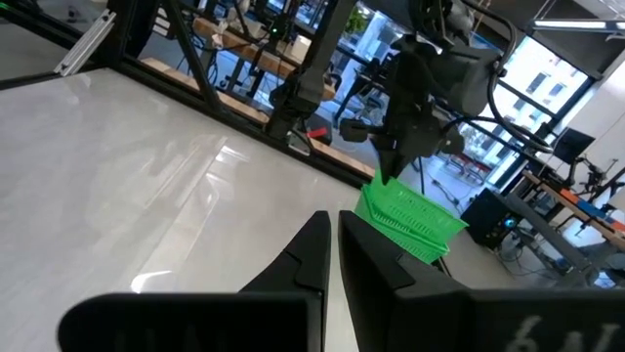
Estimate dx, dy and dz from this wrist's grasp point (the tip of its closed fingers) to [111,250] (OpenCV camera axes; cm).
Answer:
(-20.3, 5.5, 19.5)

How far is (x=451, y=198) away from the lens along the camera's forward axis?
4.070m

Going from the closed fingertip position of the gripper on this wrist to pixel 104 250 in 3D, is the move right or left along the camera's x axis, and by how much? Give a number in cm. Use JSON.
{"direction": "left", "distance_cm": 20.9}

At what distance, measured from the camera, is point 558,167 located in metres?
3.469

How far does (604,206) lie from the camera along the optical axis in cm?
290.1

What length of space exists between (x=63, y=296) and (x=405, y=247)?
0.443 metres

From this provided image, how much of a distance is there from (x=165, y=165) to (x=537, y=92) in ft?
15.882

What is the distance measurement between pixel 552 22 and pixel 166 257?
476.6cm

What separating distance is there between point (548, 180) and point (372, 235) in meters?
4.215

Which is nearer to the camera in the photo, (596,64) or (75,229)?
(75,229)

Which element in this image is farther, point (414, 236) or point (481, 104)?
point (414, 236)

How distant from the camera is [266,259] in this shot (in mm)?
399

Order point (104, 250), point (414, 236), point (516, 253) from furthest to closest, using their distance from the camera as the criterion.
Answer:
point (516, 253)
point (414, 236)
point (104, 250)

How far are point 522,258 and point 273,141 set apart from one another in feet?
11.712

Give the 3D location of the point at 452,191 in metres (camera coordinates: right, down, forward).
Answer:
(1.883, 0.213, 4.202)

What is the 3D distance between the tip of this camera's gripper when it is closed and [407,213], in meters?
0.476

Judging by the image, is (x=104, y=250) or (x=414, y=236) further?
(x=414, y=236)

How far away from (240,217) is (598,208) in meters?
3.682

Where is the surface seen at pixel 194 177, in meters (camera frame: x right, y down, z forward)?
(-0.172, 0.003, 0.470)

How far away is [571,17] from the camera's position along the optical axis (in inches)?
142.20

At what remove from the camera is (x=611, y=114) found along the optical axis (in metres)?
3.483

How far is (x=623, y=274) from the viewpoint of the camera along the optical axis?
2694 mm

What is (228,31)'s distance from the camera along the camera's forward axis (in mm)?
1798

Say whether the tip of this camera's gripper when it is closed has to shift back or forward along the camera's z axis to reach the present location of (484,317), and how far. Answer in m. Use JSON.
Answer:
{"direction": "back", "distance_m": 0.073}

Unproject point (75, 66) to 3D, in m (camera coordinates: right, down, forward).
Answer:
(-0.417, -0.191, 0.556)

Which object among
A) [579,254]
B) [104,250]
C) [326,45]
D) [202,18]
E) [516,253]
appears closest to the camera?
[104,250]

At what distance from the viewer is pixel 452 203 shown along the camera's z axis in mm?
3929
